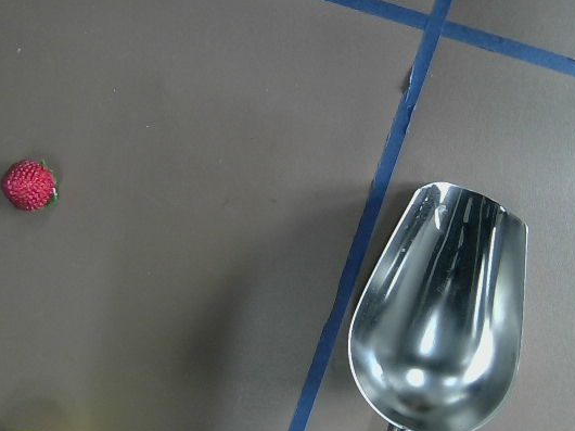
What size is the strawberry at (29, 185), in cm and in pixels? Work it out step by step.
Real size ≈ 3.2 cm
Opposite edges: (17, 161), (40, 207)
Size in the image = √((40 − 17)² + (207 − 161)²) = 51 px
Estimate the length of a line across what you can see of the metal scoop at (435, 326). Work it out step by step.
Real size ≈ 9.7 cm
Opposite edges: (352, 320), (520, 334)
Size in the image = √((520 − 352)² + (334 − 320)²) = 169 px
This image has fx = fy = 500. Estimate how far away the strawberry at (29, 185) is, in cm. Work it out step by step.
Distance from the camera = focal length × real size / size in the image = 500 × 3.2 / 51 = 31.4 cm
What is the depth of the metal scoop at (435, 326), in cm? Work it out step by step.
Distance from the camera = focal length × real size / size in the image = 500 × 9.7 / 169 = 28.7 cm
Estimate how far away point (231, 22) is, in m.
0.324
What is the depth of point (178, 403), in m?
0.338
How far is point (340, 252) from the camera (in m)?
0.326
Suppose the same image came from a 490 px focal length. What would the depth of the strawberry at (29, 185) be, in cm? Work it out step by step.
Distance from the camera = focal length × real size / size in the image = 490 × 3.2 / 51 = 30.7 cm
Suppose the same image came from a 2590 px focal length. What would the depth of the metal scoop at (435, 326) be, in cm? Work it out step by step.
Distance from the camera = focal length × real size / size in the image = 2590 × 9.7 / 169 = 148.7 cm
